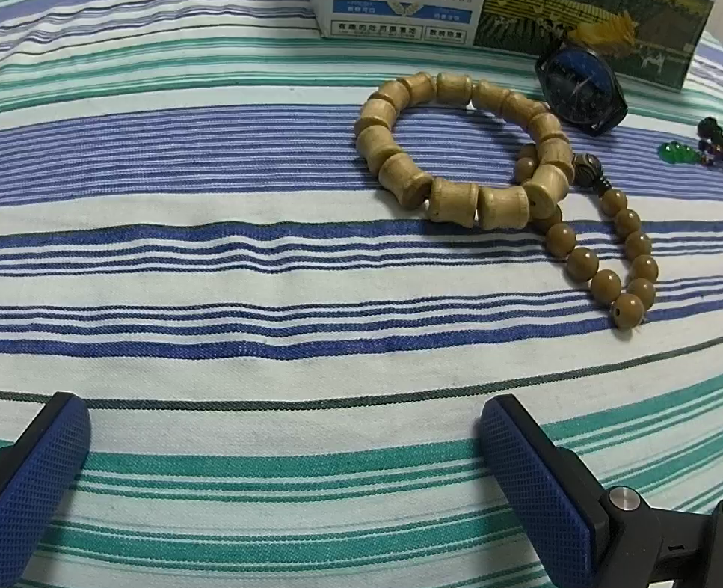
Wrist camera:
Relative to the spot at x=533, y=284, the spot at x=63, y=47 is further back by 5.1 cm.
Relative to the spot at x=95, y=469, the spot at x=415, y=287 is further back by 4.3 cm.
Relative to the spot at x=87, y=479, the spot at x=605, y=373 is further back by 3.8 cm.
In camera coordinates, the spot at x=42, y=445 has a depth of 7.4 cm.
